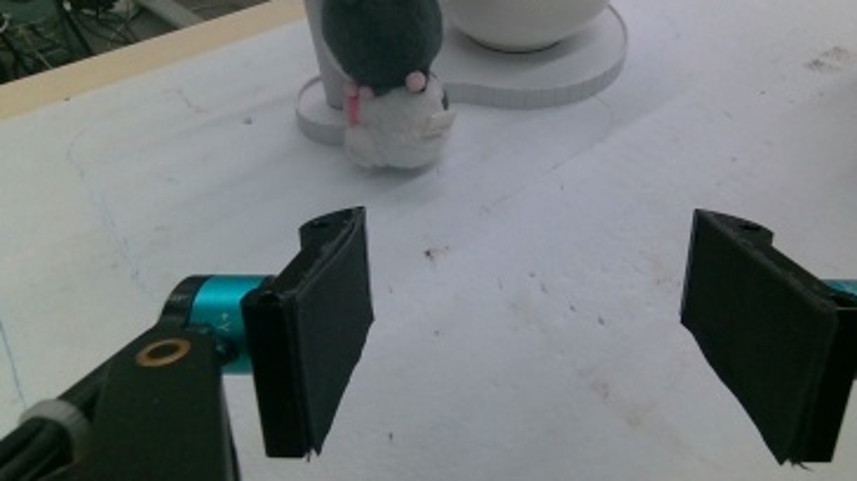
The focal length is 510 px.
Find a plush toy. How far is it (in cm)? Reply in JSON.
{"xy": [383, 31], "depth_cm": 23.3}
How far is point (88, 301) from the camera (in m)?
0.230
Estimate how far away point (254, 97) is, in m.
0.331
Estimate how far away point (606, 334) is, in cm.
23.0
